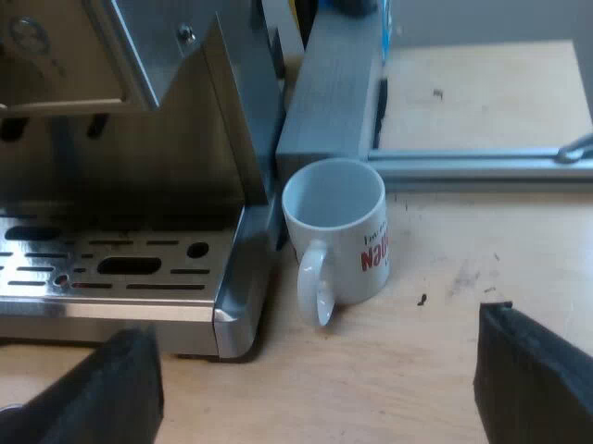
the white mug located at (338, 231) range from camera (m)	0.42
the white mug located at (338, 231) width across (m)	0.07
the white mug located at (338, 231) span (m)	0.12
